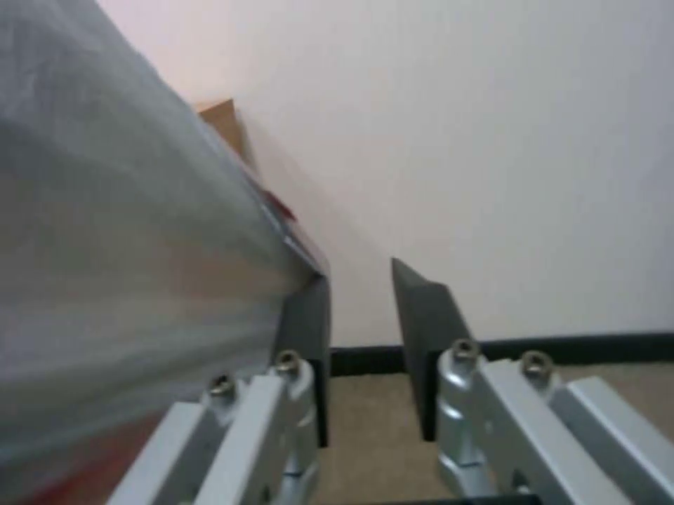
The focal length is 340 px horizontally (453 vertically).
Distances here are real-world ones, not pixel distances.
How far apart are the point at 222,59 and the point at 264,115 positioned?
0.089 meters

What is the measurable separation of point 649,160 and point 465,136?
300 millimetres

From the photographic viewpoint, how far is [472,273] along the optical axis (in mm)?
637

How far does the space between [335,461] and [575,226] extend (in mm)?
521

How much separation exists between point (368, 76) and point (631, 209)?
0.479m

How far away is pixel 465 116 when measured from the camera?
1.788 feet

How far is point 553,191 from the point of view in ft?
1.884

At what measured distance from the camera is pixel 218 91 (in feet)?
1.844

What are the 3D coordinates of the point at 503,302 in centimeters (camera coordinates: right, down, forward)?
(32.6, 6.9, 65.4)

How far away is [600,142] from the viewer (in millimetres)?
542

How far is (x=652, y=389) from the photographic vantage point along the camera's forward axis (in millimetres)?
641

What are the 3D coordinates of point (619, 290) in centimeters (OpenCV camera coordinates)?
(53.2, 4.9, 62.7)

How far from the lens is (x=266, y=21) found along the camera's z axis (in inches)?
20.59

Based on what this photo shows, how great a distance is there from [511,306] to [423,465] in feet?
0.930

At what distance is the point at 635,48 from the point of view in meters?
0.494

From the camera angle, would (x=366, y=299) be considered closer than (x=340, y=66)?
No

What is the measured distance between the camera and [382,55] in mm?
525

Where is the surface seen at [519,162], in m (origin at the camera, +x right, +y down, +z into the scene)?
(0.308, -0.115, 0.562)

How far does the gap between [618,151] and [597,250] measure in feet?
0.438
